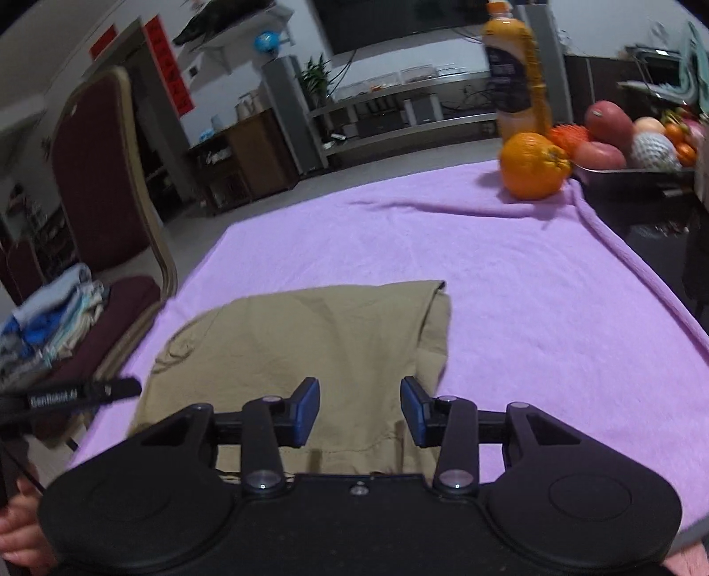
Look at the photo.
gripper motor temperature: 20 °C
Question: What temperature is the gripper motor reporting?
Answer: The gripper motor is reporting 20 °C.

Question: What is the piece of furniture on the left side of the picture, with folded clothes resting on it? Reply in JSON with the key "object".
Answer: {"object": "chair"}

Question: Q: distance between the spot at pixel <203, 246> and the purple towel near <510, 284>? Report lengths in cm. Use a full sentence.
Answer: From the spot at pixel <203, 246> to the purple towel near <510, 284> it is 203.3 cm.

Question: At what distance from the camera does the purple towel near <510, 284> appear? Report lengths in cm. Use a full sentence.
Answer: The purple towel near <510, 284> appears at a camera distance of 27.8 cm.

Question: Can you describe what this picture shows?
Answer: A black two-jawed gripper faces a table with a purple cloth and a folded tan cloth on it, with fruit and a bottle at the back and a living space beyond.

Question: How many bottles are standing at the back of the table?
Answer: Just one

